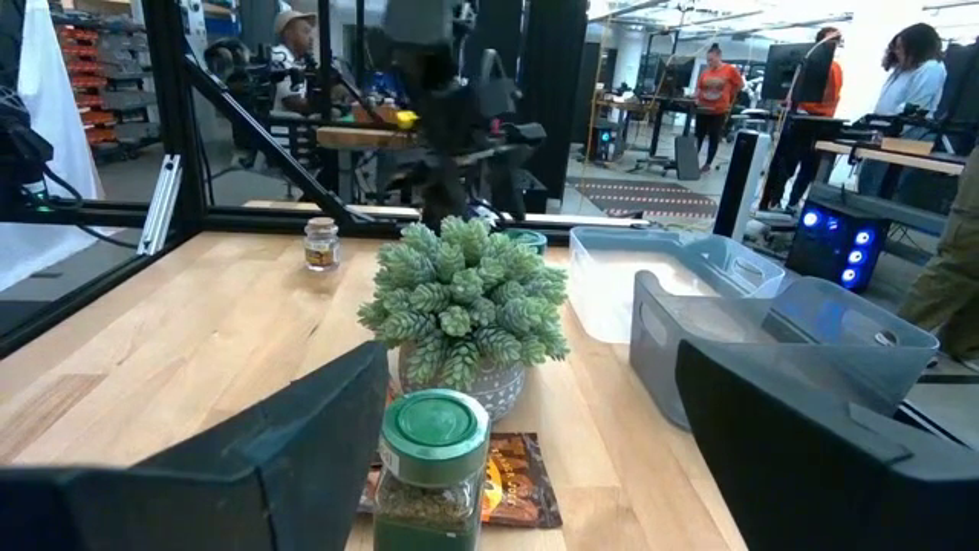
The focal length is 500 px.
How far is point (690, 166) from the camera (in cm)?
466.7
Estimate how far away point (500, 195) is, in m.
0.52
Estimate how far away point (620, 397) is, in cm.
41.5
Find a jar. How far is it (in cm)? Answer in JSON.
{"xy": [433, 444], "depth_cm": 19.1}
